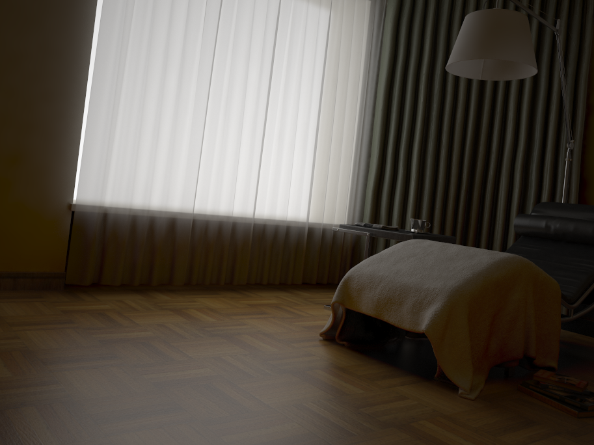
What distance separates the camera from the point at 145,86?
128 inches

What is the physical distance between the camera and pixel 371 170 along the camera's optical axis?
4371 millimetres

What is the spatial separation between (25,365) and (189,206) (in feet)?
5.49

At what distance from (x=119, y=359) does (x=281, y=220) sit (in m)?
1.99

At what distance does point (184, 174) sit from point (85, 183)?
60 cm

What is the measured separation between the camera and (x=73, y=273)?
3.15 m

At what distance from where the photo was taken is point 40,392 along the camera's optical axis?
68.2 inches

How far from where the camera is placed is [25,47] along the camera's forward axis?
9.64 ft

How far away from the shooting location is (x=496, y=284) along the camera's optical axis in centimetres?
236

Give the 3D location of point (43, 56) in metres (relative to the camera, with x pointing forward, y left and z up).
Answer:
(3.00, 1.35, 0.88)

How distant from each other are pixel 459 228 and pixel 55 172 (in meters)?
2.81

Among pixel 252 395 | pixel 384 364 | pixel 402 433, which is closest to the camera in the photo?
pixel 402 433

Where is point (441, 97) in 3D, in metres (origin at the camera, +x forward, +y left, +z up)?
(4.26, -1.09, 0.94)

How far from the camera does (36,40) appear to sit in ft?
9.73

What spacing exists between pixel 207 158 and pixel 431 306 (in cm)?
184

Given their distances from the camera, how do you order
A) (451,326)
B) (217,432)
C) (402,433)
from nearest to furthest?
(217,432), (402,433), (451,326)

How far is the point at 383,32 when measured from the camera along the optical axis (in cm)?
439

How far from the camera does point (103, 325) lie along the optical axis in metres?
2.55

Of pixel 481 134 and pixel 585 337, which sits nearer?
pixel 585 337

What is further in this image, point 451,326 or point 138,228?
point 138,228

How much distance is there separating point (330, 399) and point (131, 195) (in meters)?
1.83

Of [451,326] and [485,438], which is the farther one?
[451,326]

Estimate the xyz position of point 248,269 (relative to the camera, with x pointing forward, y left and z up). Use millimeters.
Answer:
(3886, 327, -314)
